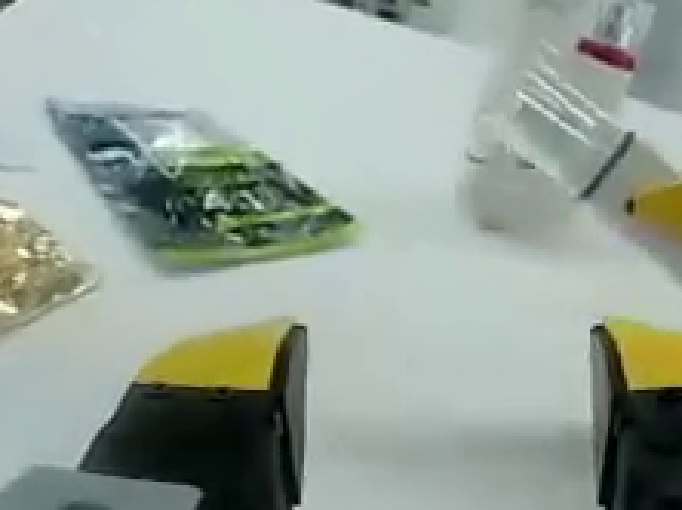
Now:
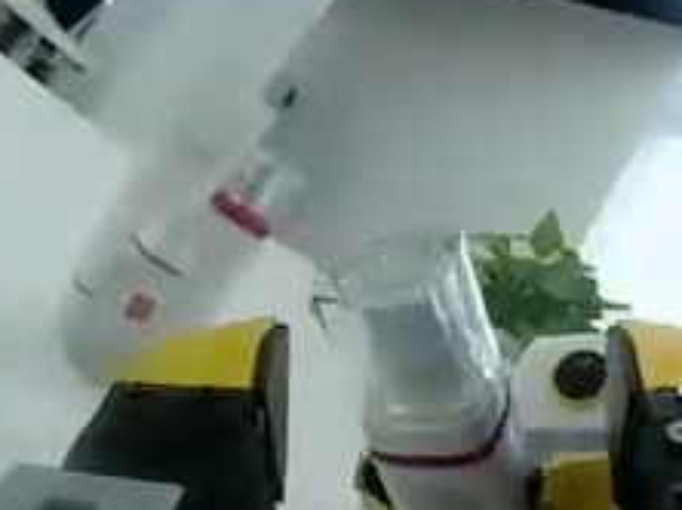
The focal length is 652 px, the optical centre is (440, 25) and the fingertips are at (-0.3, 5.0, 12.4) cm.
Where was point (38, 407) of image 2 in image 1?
[448, 261]
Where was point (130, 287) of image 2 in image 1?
[519, 140]
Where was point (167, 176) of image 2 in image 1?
[527, 34]
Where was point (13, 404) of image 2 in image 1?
[423, 261]
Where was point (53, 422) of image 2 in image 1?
[464, 271]
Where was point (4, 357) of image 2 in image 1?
[411, 228]
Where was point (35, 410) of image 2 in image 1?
[445, 264]
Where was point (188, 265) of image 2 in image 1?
[569, 107]
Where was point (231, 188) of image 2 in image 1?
[594, 34]
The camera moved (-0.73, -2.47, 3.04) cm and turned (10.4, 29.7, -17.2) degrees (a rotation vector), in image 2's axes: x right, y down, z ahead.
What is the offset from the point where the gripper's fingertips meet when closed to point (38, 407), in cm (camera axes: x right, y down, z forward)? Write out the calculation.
Same point in image 1: (448, 261)
Lens distortion: too large to triangulate
Estimated depth: about 20.7 cm
Right of the camera: about -17.5 cm
Down from the camera: about 16.6 cm
From the fingertips = (right, down, depth) - fingertips = (-17.5, 16.6, 20.7) - (-0.3, 5.0, 12.4) = (-17.2, 11.6, 8.3) cm
Between the fingers? no
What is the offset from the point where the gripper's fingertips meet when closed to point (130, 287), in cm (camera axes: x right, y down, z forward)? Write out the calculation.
Same point in image 1: (519, 140)
Lens distortion: too large to triangulate
Estimated depth: about 29.5 cm
Right of the camera: about -16.3 cm
Down from the camera: about 13.8 cm
From the fingertips = (right, down, depth) - fingertips = (-16.3, 13.8, 29.5) - (-0.3, 5.0, 12.4) = (-16.0, 8.8, 17.1) cm
Between the fingers? no
